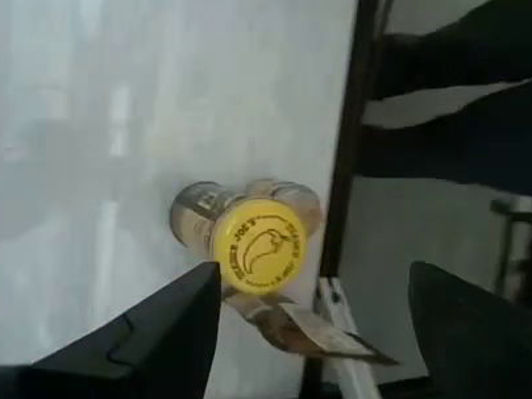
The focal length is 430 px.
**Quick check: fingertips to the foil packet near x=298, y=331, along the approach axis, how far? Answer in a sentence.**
That'd be 114 mm.

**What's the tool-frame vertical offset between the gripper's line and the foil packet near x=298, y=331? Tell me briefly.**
Target offset 97 mm down.

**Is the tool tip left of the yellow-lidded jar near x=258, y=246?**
No

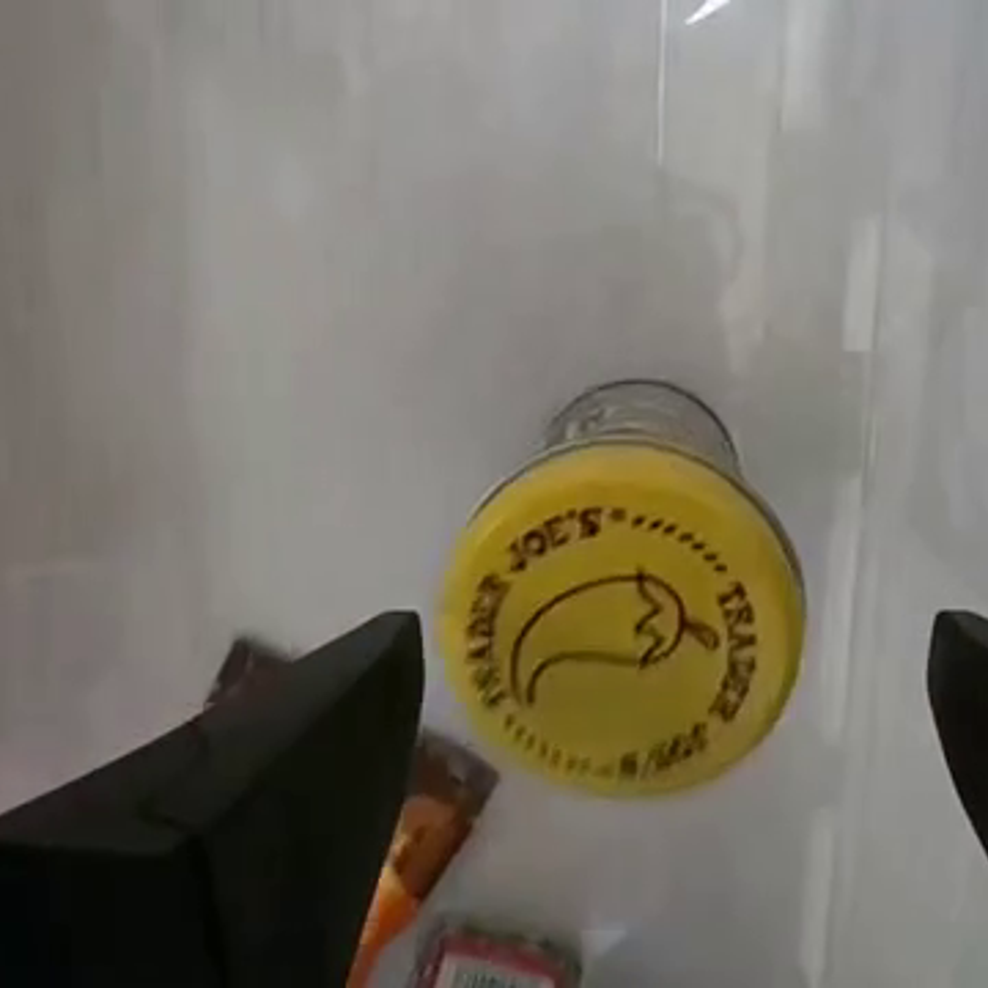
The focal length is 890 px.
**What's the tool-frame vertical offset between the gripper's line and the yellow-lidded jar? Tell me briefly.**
Target offset 3 mm up.

